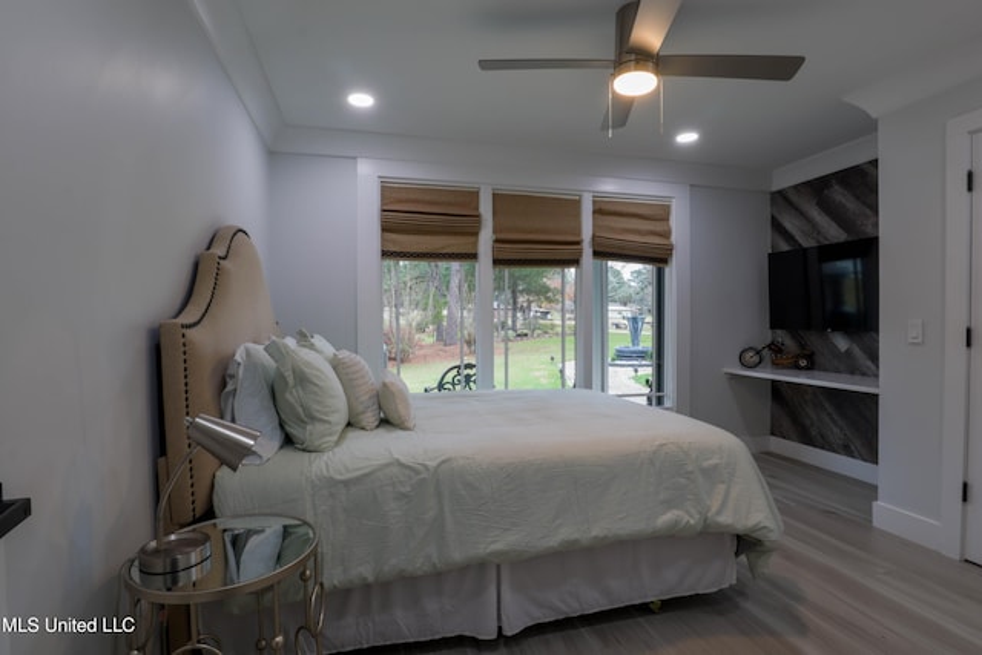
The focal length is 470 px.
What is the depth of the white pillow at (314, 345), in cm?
223.6
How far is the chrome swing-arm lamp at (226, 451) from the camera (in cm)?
105.4
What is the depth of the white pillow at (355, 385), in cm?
197.9
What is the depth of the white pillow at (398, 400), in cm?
200.7
